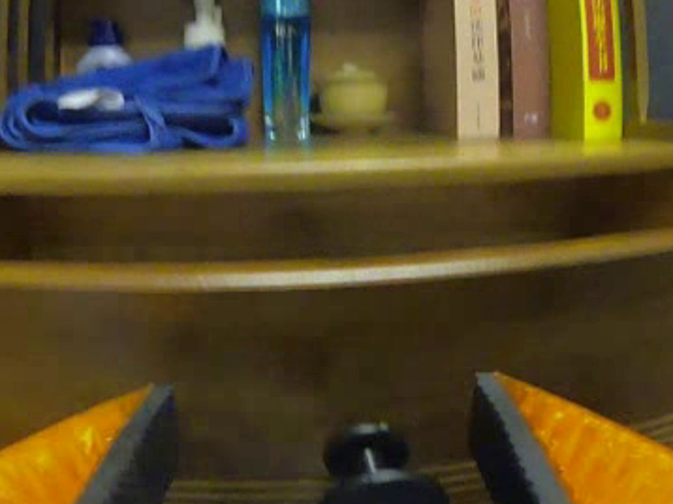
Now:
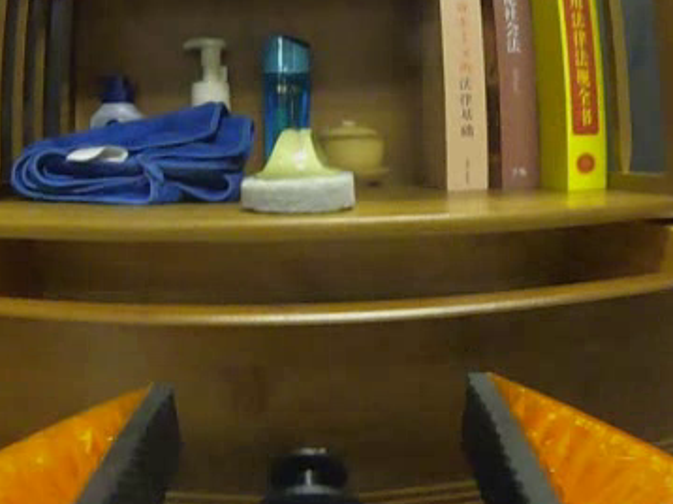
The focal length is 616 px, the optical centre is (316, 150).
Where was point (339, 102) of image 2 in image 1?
[340, 46]
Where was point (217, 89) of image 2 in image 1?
[211, 31]
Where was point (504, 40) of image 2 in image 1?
out of view
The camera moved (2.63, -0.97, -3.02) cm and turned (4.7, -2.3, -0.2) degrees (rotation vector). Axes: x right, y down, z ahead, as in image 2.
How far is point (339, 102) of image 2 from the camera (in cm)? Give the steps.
In image 1: (340, 46)
Lens distortion: too large to triangulate
Depth by eye ~ 77.7 cm
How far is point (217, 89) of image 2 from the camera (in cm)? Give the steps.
In image 1: (211, 31)
Lens distortion: too large to triangulate
Depth by eye ~ 73.3 cm
